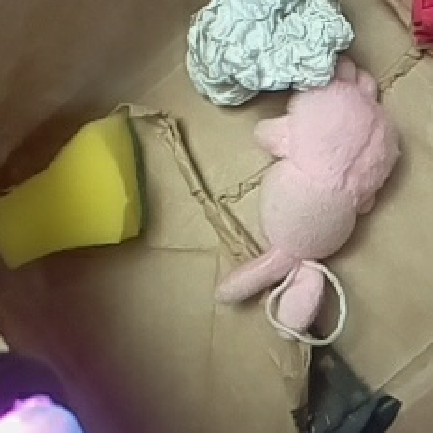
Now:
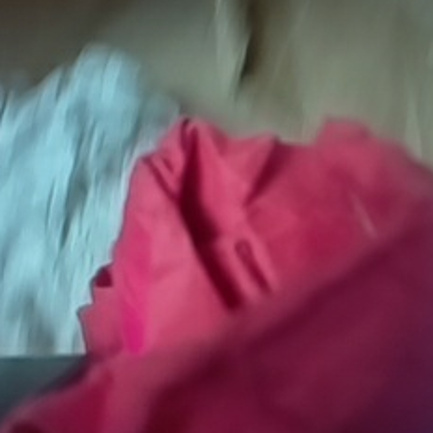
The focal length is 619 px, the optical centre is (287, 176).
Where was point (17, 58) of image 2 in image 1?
out of view
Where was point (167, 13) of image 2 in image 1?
out of view
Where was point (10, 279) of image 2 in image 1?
[256, 40]
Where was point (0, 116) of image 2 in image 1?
out of view
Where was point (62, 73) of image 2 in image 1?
out of view
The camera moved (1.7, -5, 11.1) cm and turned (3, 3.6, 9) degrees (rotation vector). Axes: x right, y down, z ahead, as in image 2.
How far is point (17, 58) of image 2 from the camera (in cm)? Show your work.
In image 1: out of view, so can't triangulate
Depth by eye ≈ 15.5 cm
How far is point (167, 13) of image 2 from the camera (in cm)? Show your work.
In image 1: out of view, so can't triangulate
Depth by eye ≈ 15.9 cm
